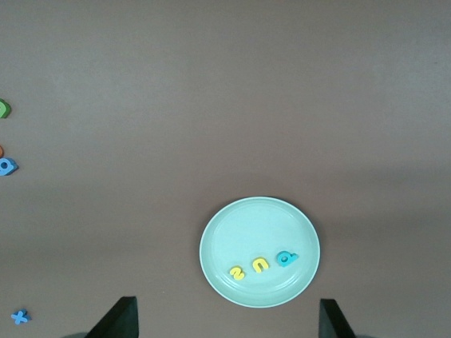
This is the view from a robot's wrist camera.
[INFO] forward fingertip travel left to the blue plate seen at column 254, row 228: 35cm.
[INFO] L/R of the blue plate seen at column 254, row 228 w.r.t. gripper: Right.
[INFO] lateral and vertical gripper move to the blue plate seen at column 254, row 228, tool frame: Right: 2cm, then down: 4cm.
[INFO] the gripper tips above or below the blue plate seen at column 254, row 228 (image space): Below.
